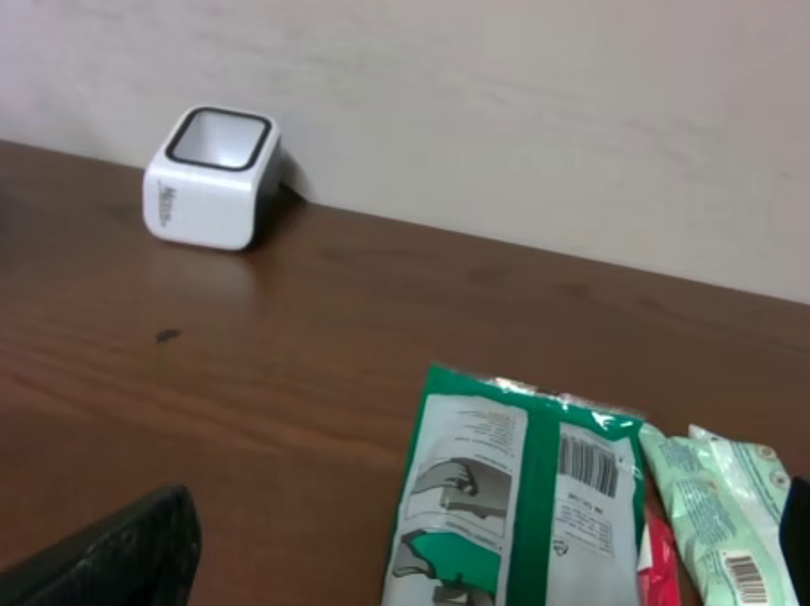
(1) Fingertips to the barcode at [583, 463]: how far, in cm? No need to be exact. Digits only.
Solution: 24
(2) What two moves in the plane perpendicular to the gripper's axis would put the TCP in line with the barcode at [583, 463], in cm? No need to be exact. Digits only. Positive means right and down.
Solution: 6, 14
